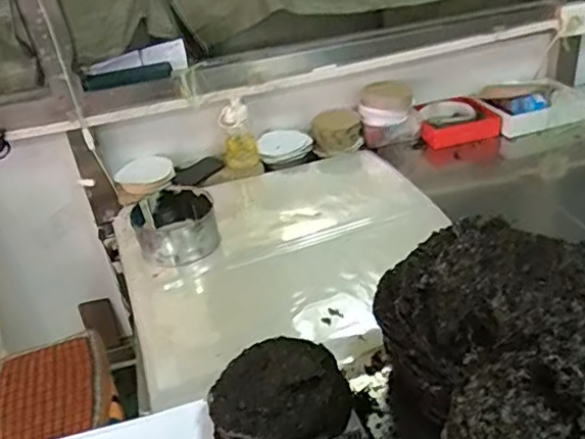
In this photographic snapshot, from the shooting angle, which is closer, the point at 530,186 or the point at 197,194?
the point at 197,194

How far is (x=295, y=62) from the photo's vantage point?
5.565 feet

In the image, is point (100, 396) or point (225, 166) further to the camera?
point (225, 166)

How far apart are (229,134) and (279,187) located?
209 mm

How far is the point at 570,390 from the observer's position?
1.401ft

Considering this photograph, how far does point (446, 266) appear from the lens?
28.47 inches

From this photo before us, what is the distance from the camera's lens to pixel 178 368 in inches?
56.93

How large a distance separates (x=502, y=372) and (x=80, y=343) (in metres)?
1.135

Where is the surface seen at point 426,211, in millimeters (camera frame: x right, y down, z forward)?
(336, -19, 1500)

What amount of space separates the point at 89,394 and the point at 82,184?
1.966ft

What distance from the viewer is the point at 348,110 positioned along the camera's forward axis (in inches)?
69.14

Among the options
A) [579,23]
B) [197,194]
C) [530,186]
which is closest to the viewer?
[197,194]

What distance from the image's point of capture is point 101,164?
162.4cm

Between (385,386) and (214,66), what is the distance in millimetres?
978

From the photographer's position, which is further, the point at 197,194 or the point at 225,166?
the point at 225,166

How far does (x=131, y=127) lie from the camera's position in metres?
1.584

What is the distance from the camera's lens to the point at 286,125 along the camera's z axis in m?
1.758

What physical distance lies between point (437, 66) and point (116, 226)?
1069mm

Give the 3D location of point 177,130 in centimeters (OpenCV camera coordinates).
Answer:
(-31.3, -24.2, 162.0)

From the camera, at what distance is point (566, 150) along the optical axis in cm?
189.2

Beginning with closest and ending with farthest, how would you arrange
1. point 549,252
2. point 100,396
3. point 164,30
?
point 549,252
point 100,396
point 164,30

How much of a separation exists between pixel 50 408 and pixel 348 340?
0.663m

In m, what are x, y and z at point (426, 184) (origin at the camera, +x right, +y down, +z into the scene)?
(0.409, -0.108, 1.828)
